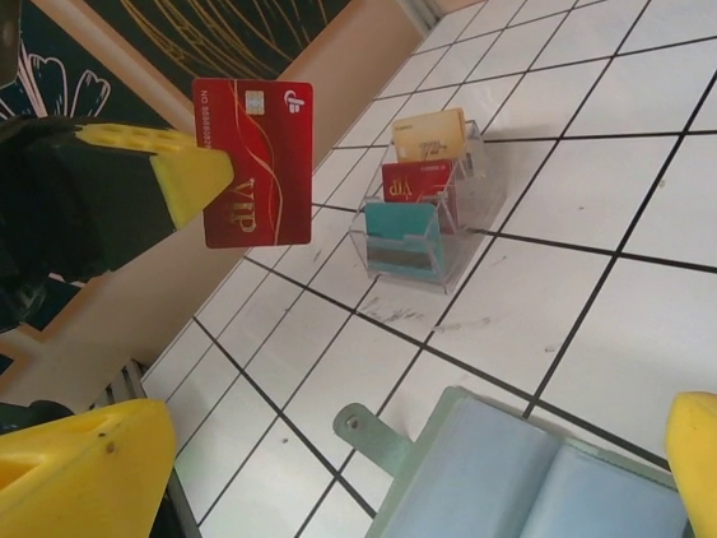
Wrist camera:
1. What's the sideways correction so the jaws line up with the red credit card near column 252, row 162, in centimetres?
left 7.7 cm
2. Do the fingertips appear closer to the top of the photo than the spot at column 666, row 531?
yes
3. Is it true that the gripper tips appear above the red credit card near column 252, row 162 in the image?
no
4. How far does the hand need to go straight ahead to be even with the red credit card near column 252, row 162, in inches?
6.5 in
